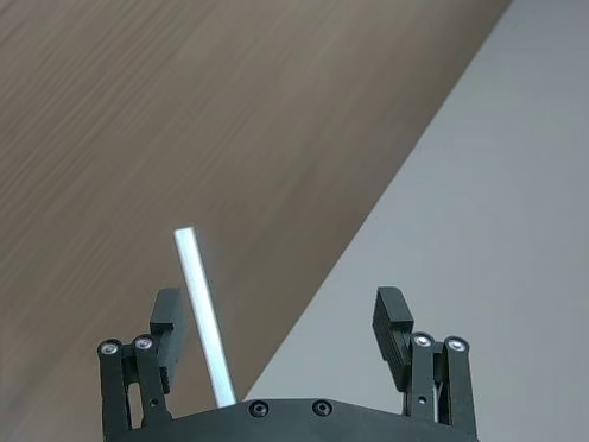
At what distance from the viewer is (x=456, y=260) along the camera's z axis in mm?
774

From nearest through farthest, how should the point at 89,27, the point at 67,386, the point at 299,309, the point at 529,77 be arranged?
the point at 89,27 → the point at 67,386 → the point at 299,309 → the point at 529,77

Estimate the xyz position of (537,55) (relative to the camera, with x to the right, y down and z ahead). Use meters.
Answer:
(0.449, -0.307, 0.884)

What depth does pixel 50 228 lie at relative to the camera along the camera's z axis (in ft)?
1.042

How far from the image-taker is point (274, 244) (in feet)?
1.989

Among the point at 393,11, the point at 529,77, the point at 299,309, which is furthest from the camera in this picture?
the point at 529,77

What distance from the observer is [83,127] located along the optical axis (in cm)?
30.4

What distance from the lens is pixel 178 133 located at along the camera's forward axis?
37.9cm

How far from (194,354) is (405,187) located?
0.483 m

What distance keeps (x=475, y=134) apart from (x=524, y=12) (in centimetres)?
29.6

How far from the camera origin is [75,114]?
295mm

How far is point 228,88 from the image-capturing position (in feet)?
1.328

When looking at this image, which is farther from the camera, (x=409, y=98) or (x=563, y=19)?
(x=563, y=19)

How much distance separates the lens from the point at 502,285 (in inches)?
29.13

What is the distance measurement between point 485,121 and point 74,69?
75.7 centimetres

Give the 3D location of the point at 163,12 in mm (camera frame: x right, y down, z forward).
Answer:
(-91, -145, 315)

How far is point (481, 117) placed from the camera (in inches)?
34.06

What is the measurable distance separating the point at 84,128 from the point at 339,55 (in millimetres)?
320

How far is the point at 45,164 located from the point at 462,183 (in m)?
0.697

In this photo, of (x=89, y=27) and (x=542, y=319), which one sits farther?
(x=542, y=319)

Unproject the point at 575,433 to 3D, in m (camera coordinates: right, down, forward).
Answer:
(0.366, 0.277, 0.637)

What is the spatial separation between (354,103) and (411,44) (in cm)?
14.7
